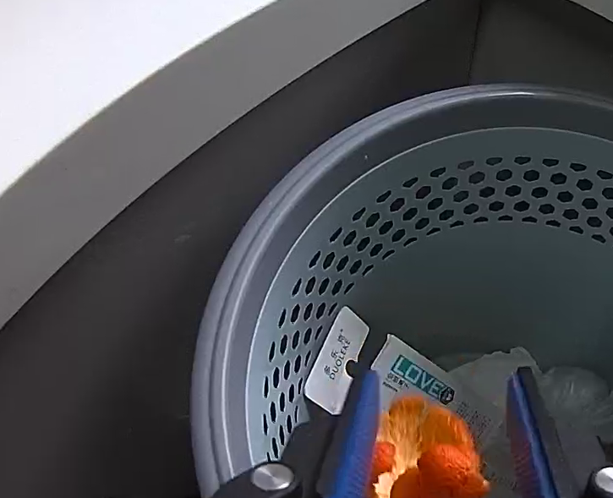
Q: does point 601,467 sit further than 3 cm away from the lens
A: Yes.
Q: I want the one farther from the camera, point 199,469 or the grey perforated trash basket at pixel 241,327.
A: grey perforated trash basket at pixel 241,327
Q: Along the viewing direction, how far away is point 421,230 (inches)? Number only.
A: 10.5
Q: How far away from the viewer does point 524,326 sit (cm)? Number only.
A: 35.2
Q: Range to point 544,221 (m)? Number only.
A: 0.267
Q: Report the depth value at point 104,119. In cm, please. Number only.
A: 13.2
